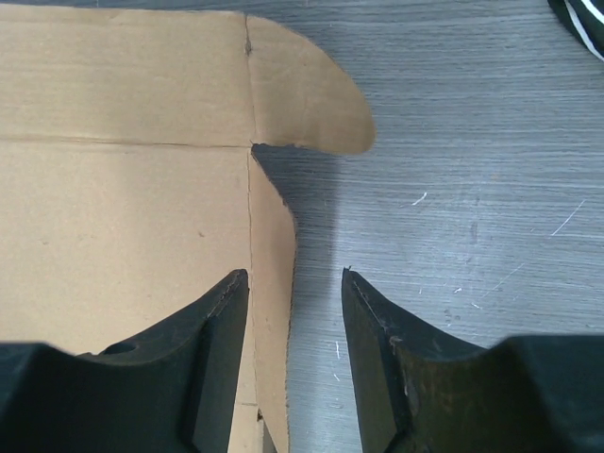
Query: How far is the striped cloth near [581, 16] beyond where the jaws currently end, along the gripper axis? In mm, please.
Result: In the gripper's forward direction, the gap from the tips to the striped cloth measures 133 mm.
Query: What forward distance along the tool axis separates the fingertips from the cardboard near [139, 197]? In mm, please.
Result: Measured along the approach axis, the fingertips are short of the cardboard by 109 mm.
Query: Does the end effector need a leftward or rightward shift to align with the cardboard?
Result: In this image, the cardboard sits on the gripper's left.
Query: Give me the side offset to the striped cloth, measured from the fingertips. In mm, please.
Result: The lateral offset of the striped cloth from the gripper fingertips is 155 mm to the right.
